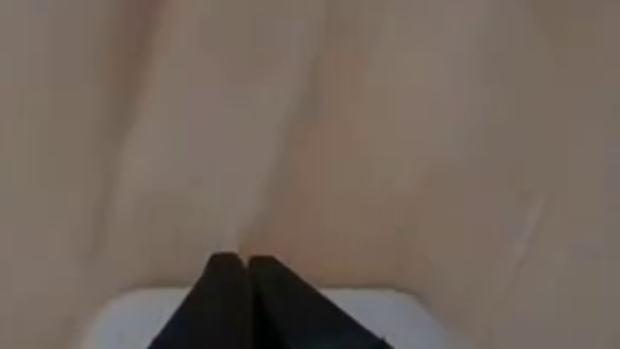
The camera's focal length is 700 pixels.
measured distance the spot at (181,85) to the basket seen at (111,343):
0.096 meters.
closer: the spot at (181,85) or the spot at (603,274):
The spot at (181,85).
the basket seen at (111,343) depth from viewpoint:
0.242 meters.
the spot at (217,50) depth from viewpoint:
0.215 meters.
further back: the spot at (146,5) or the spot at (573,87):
The spot at (573,87).
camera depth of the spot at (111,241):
0.229 meters.
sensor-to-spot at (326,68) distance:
0.223 meters.
